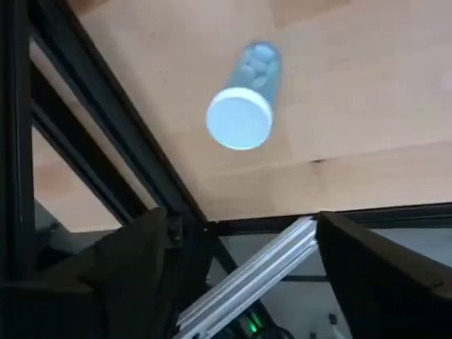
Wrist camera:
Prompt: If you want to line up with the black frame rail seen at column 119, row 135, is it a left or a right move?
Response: left

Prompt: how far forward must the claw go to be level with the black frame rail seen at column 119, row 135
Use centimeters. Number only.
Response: 11

